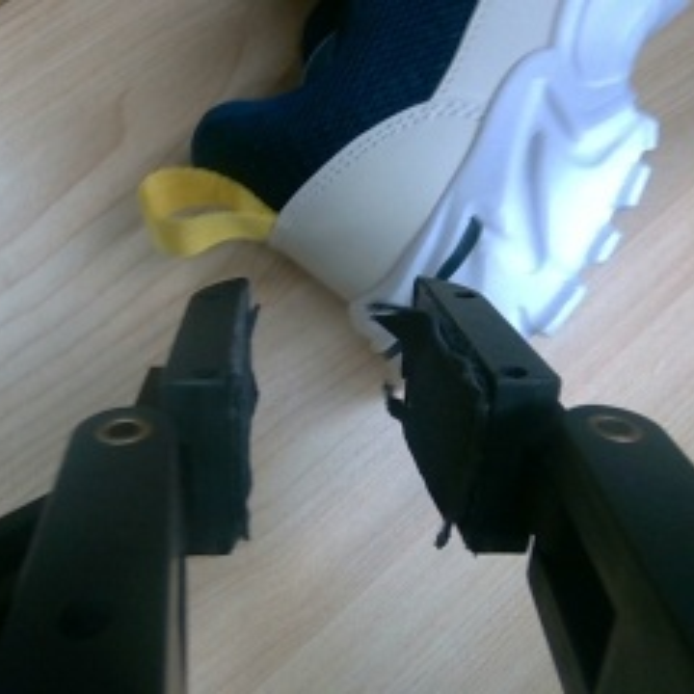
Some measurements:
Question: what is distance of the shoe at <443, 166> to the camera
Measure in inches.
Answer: Estimated at 5.8 in.

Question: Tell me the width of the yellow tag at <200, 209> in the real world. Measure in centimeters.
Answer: About 2.1 cm, judging by the image.

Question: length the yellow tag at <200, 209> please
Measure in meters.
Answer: About 0.030 m.

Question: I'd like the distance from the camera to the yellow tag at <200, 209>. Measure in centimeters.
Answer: Its depth is about 16.9 cm.

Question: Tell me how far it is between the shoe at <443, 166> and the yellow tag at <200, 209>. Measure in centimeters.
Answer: Looks like 6.4 cm.

